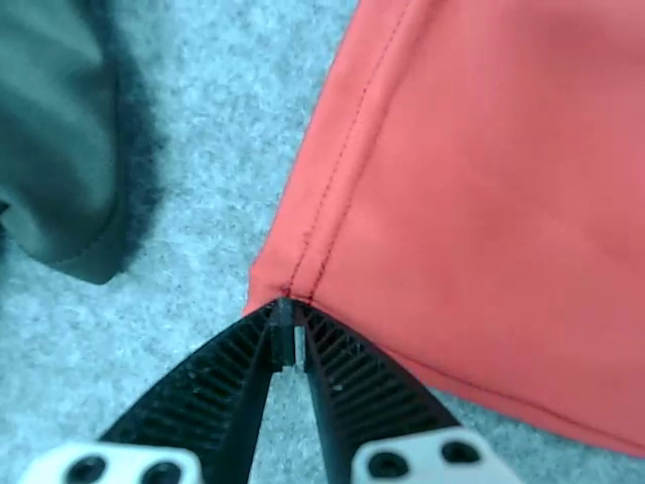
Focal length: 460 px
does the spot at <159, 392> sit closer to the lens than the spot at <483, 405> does yes
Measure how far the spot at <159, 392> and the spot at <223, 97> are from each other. 3.0 in
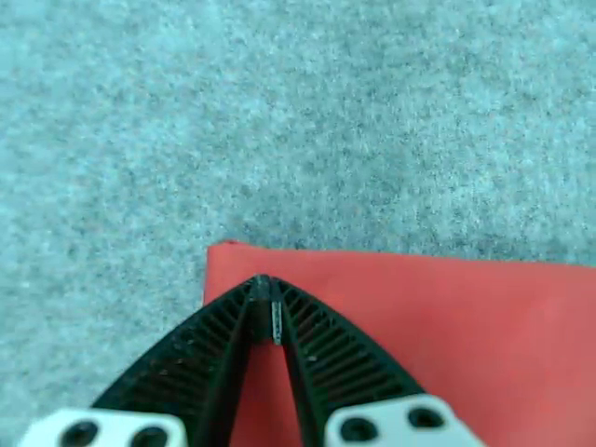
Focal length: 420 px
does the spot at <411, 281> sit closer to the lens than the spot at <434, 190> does yes
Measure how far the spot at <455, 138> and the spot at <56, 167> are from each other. 5.6 in
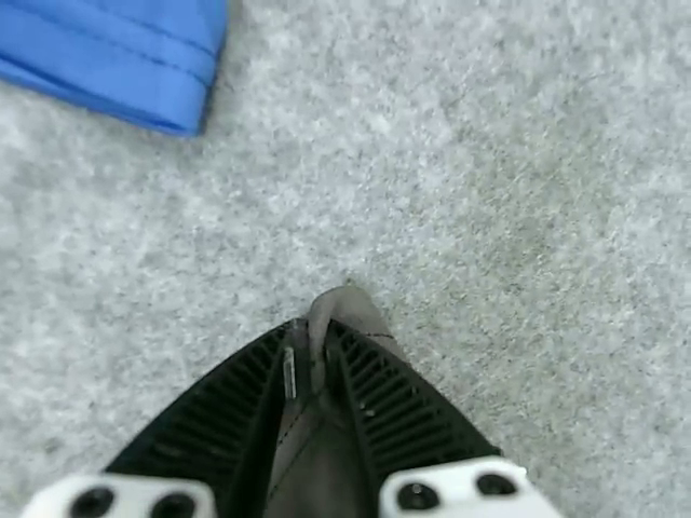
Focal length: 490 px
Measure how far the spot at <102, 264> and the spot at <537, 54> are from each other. 4.7 in
